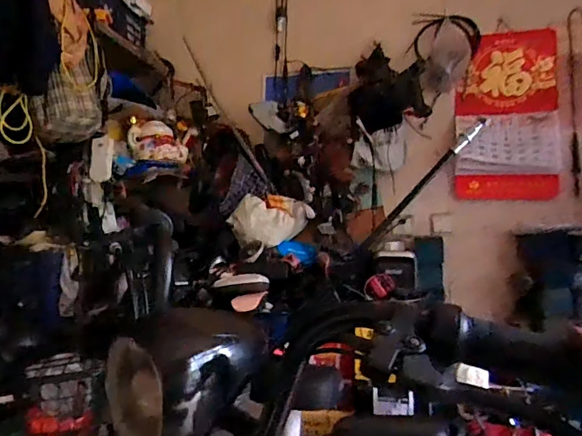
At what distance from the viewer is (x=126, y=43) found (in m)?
2.076

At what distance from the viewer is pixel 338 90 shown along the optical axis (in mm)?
2011

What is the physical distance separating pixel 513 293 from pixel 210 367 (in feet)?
5.884

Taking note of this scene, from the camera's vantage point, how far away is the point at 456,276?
6.360 feet

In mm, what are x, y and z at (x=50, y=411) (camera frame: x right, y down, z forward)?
(-701, 566, 1322)

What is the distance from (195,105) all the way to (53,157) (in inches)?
29.13

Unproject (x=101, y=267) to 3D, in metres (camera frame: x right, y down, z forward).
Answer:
(-0.706, 0.184, 1.700)

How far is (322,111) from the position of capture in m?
2.053

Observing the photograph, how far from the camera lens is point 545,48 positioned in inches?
70.61

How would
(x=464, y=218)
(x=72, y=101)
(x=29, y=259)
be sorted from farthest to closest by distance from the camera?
1. (x=464, y=218)
2. (x=29, y=259)
3. (x=72, y=101)

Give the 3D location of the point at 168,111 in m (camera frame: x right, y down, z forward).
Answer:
(-0.576, -0.503, 2.158)

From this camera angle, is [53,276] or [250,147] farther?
[250,147]

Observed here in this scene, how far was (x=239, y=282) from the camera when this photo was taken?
156.4 cm

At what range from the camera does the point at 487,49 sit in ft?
6.211

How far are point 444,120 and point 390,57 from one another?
0.336 metres

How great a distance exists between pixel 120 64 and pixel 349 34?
103.9cm

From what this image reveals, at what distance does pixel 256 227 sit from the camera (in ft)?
5.705

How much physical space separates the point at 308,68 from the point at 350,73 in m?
0.207

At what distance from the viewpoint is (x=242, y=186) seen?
75.52 inches

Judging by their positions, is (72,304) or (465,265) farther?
(465,265)

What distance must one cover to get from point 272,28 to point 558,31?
115.4 cm

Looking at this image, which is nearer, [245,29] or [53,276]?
[53,276]

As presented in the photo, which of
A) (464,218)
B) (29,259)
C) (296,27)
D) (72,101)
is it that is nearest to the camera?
(72,101)
